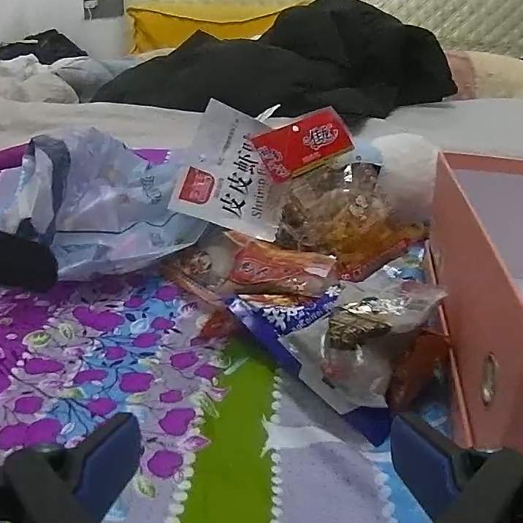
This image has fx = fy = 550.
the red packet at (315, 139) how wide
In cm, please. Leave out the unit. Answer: 4.8
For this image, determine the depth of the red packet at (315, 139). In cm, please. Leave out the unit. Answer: 49.5
